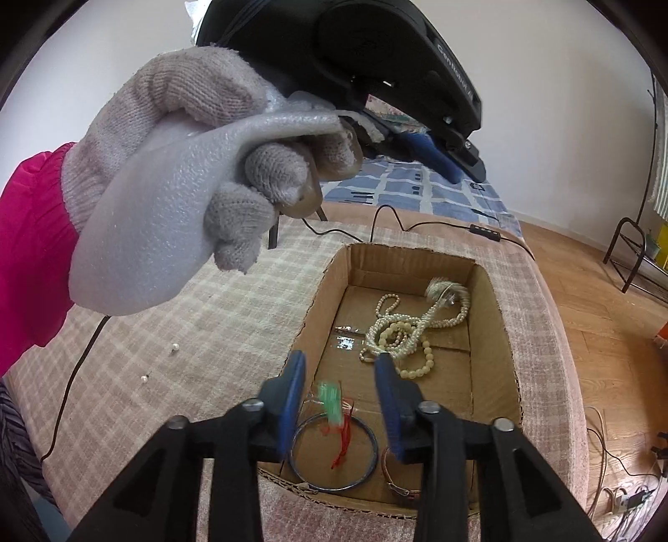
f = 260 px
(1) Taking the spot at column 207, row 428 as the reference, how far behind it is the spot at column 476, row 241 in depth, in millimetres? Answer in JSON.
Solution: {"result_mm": 370}
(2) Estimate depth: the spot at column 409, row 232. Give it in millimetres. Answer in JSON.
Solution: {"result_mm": 459}
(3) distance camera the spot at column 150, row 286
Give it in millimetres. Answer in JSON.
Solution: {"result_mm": 71}
